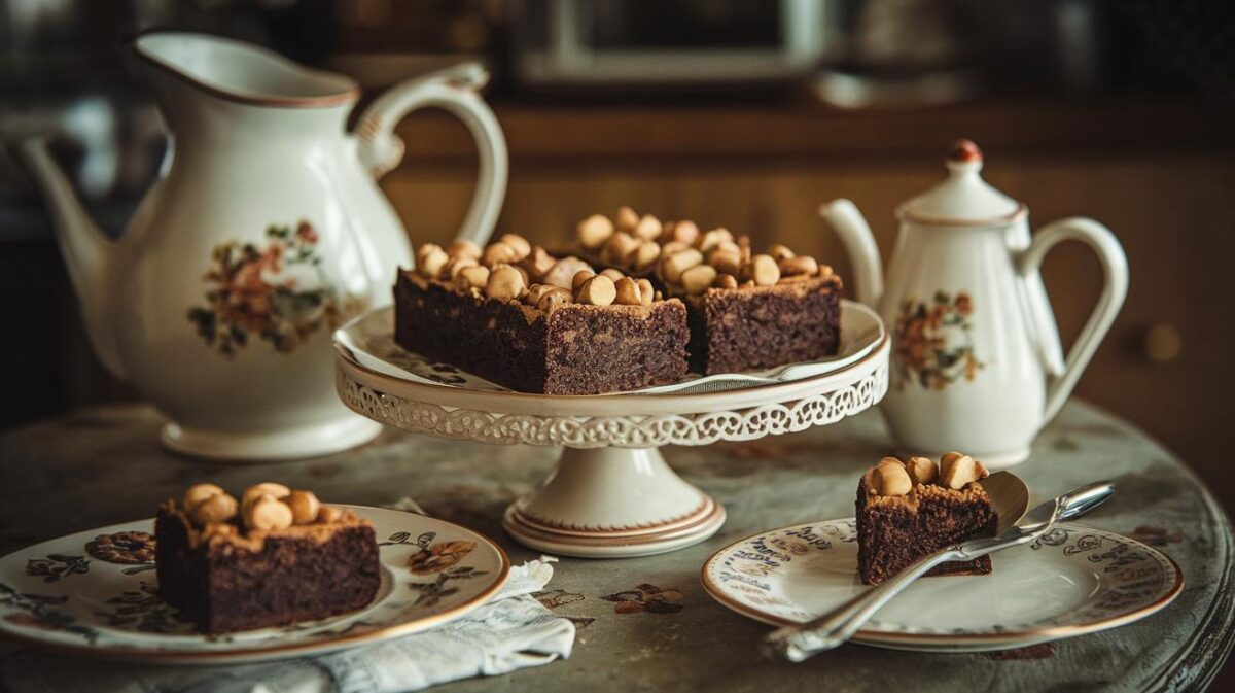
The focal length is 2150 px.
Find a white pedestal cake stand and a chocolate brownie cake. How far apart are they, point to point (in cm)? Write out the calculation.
White pedestal cake stand: pixel (613, 445), depth ~ 86.9 cm
Chocolate brownie cake: pixel (539, 320), depth ~ 89.8 cm
Gap in the image plane ~ 6.0 cm
Depth gap = 89.8 - 86.9 = 2.9 cm
Total distance = sqrt(gap in the image plane**2 + depth gap**2) = sqrt(6.0**2 + 2.9**2) = 6.7 cm
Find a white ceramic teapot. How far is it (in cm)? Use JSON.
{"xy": [255, 240], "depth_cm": 103.5}
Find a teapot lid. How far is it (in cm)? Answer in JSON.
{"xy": [962, 196], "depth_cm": 102.1}
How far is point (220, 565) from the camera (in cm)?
79.1
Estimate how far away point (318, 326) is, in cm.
104.3
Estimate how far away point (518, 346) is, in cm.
91.4
